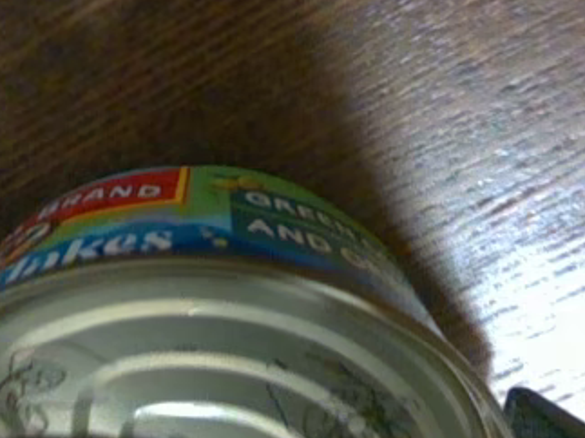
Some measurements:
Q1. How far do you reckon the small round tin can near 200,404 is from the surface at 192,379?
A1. 0.3 centimeters

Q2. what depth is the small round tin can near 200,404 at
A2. 6.3 centimeters

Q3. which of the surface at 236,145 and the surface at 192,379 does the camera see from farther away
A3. The surface at 236,145

